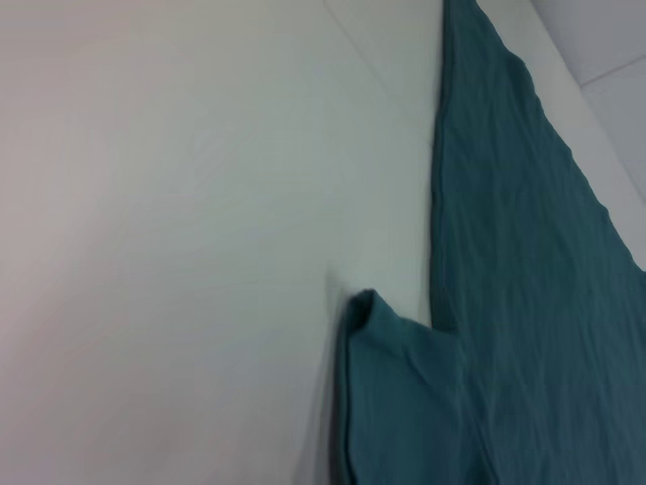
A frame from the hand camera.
Q1. Which would the camera see as farther away: the point at x=157, y=303 or the point at x=442, y=87? Tell me briefly.
A1. The farther one is the point at x=442, y=87.

Q2. Which would the camera see as farther away: the point at x=304, y=243 or the point at x=509, y=358? Tell me briefly.
A2. The farther one is the point at x=509, y=358.

Q3. Which would the camera see as farther away: the point at x=448, y=175 or the point at x=198, y=56? Tell me briefly.
A3. The farther one is the point at x=448, y=175.

Q4. Tell me the distance from the viewpoint to the point at x=124, y=425. (Unit: inches) A rough figure will do. Tell me briefly.
A4. The camera is 6 inches from the point at x=124, y=425.

